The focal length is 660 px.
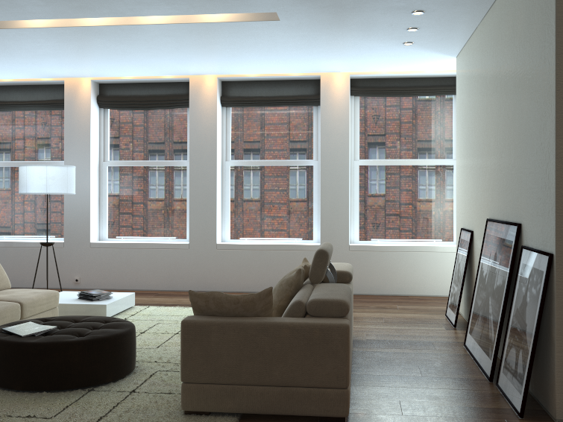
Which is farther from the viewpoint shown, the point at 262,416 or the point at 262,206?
the point at 262,206

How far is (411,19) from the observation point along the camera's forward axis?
20.3ft

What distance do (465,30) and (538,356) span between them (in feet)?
11.8

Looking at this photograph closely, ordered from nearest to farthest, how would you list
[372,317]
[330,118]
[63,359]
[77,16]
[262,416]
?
[262,416] → [63,359] → [77,16] → [372,317] → [330,118]

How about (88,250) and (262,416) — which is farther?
(88,250)

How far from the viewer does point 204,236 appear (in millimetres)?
9259

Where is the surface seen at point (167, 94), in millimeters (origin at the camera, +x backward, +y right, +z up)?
(-9569, -1658, 1697)

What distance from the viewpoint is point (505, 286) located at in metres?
4.81

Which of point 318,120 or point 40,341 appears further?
point 318,120

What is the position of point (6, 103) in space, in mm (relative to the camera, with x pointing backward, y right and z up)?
(-9757, -4079, 1598)

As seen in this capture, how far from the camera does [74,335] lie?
4652 millimetres

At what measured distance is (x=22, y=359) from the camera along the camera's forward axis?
439 centimetres

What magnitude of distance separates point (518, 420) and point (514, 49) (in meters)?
2.65

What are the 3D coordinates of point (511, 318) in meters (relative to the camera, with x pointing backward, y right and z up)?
(-4.57, 1.58, -0.74)

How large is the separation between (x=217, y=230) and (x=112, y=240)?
66.0 inches

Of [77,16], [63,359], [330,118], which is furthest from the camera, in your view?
[330,118]

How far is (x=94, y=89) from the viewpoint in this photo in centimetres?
954

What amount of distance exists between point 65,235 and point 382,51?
5160mm

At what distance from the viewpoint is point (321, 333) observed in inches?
151

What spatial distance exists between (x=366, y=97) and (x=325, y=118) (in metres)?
0.76

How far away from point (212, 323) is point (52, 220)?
6.69m

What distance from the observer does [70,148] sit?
31.1 feet

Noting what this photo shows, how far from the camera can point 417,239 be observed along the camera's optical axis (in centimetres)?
920
